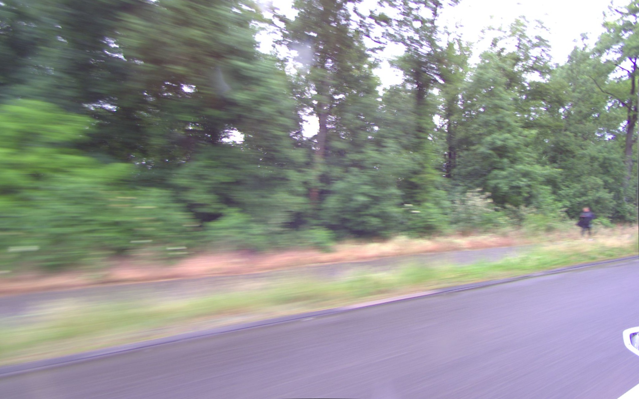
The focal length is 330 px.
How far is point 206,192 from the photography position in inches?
397

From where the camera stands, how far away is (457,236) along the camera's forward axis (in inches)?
580

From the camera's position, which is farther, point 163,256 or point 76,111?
point 76,111

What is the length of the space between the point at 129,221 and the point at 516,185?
19.8 m

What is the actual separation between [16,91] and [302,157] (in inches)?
396

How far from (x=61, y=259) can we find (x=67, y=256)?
167 millimetres

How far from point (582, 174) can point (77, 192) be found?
2985 centimetres

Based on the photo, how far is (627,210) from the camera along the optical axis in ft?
87.2

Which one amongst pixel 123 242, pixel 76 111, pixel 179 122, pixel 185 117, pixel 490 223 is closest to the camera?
pixel 123 242

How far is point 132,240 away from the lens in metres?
8.67

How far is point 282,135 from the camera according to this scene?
13919 millimetres

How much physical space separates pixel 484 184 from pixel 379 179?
1186cm

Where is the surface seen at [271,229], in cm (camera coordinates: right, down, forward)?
(-182, 95, 1179)

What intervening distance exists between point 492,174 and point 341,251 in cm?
1408

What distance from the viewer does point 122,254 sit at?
27.3 ft

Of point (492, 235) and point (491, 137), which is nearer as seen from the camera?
point (492, 235)

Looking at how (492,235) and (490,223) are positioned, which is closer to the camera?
(492,235)

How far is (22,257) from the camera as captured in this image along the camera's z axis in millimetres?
7149

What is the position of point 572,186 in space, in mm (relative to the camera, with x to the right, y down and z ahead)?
(18526, -1085, 24222)

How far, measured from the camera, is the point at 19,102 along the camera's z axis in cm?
1037

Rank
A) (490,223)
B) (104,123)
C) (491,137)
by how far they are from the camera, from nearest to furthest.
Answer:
(104,123), (490,223), (491,137)

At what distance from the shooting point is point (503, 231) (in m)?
16.2

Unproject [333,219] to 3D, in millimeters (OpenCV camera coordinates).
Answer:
(491, 717, 13795)
